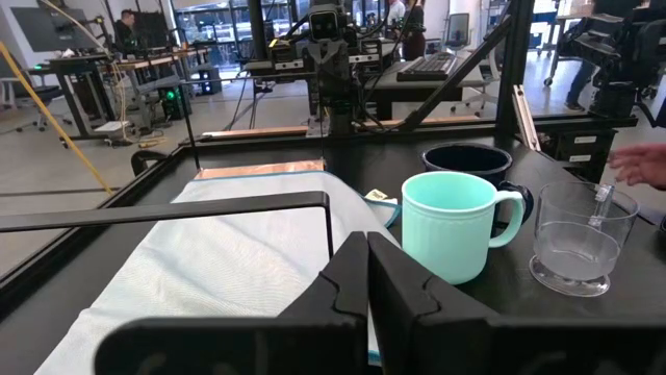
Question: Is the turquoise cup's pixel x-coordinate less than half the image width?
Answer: no

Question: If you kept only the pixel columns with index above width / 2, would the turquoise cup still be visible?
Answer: yes

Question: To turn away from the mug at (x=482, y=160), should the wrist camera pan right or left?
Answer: left

